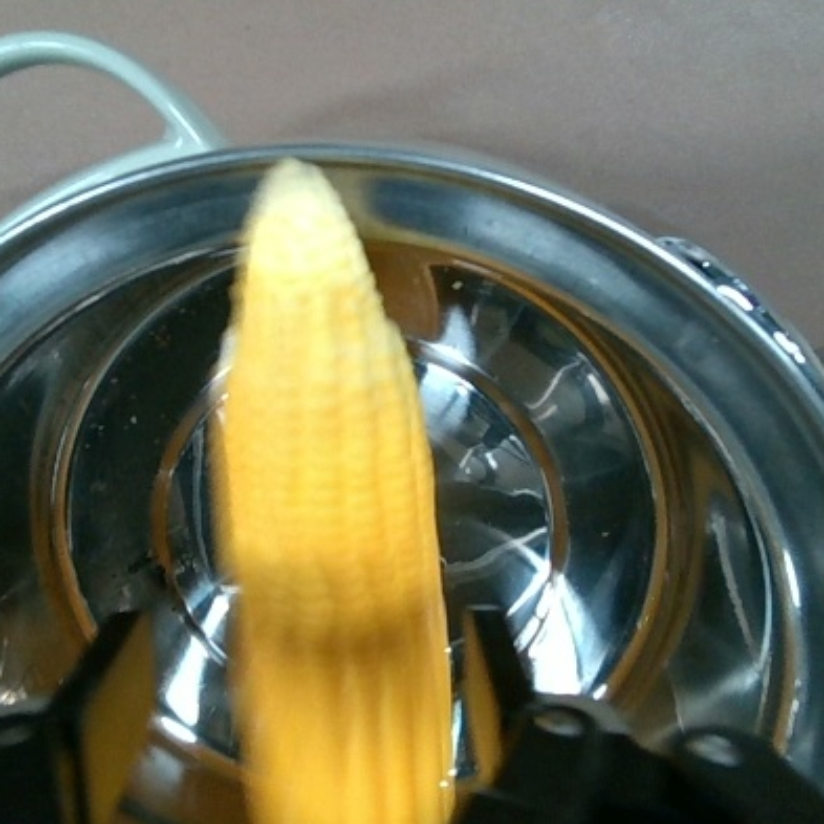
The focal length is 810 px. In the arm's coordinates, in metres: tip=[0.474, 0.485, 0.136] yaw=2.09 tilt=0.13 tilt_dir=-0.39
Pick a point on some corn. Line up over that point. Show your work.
Corn: at (330, 527)
Going straight down, the gripper lands at: (317, 613)
Offset right in the image ≈ 0.004 m
Offset up in the image ≈ 0.021 m
Image right, in the arm's axes = (cos(yaw), sin(yaw)) = (cos(2.09), sin(2.09)) = (-0.496, 0.868)
Image up, in the arm's axes = (-sin(yaw), cos(yaw)) = (-0.868, -0.496)
Move = offset right * image right + offset up * image up = 0.004 * (-0.496, 0.868) + 0.021 * (-0.868, -0.496) = (-0.020, -0.007) m
Goal = tip + move = (0.474, 0.485) + (-0.020, -0.007) = (0.454, 0.478) m
Distance to move = sqrt((-0.020)^2 + (-0.007)^2) = 0.021 m
Lined up before moving (within 0.02 m)? 0.021 >= 0.02, so no
